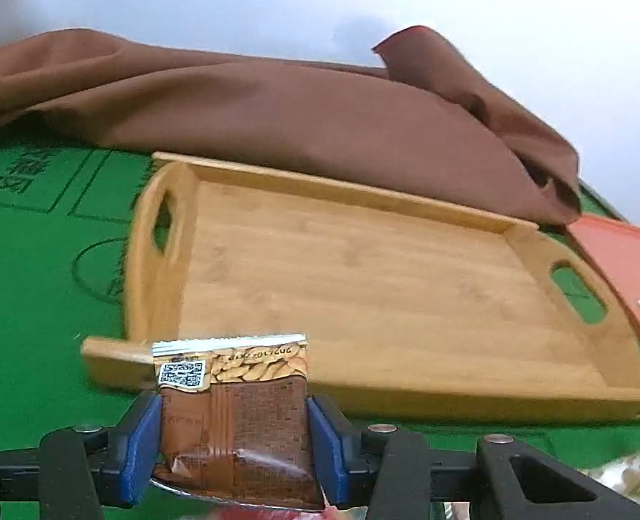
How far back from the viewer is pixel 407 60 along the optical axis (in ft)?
2.581

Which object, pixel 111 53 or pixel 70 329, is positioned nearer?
pixel 70 329

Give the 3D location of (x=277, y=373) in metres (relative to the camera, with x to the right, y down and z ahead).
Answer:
(-0.013, 0.035, 0.162)

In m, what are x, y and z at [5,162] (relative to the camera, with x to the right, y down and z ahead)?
(-0.282, -0.092, 0.418)

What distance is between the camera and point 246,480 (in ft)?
0.435

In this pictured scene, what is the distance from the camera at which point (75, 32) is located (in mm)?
517

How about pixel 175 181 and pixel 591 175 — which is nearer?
pixel 175 181

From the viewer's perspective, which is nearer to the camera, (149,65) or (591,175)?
(149,65)

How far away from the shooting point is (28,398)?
221 mm

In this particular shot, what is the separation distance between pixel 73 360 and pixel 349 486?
0.670 feet

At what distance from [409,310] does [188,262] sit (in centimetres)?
15.1

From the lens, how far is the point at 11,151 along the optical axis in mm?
438

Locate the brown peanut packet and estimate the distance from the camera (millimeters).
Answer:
(234, 418), 144 millimeters

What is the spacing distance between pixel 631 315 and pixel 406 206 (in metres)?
0.253

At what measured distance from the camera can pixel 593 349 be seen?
36.7 cm

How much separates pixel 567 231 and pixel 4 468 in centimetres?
64.3

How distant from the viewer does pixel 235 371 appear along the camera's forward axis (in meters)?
0.160

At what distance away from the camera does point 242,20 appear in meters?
0.940
